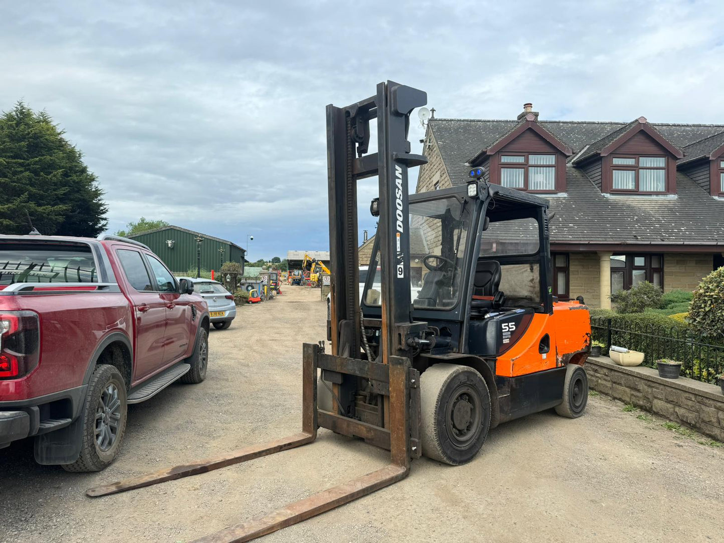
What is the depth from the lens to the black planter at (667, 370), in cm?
625.4
